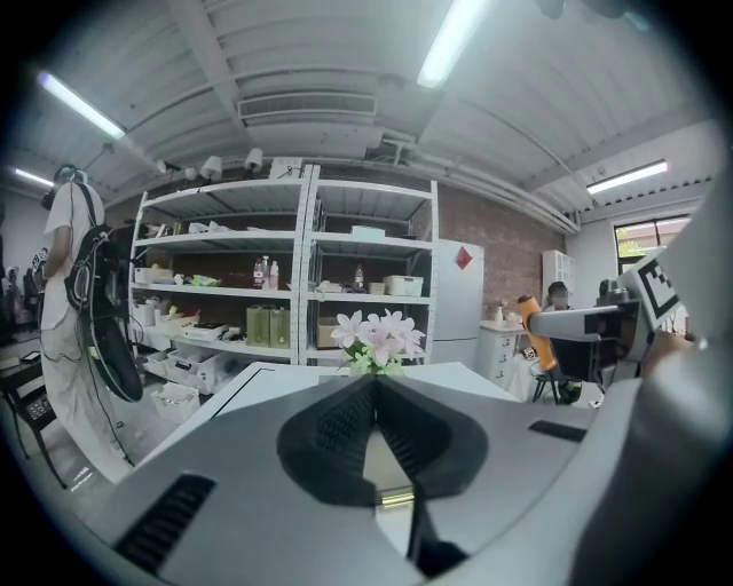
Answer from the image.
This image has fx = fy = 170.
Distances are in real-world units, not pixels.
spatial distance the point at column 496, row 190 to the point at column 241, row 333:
329 centimetres
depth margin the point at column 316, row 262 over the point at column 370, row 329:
137 centimetres
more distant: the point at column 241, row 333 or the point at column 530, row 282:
the point at column 530, row 282
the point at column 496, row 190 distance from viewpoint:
180 centimetres
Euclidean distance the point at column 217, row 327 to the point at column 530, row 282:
409 centimetres
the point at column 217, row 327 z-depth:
112 centimetres
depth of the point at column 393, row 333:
30 centimetres
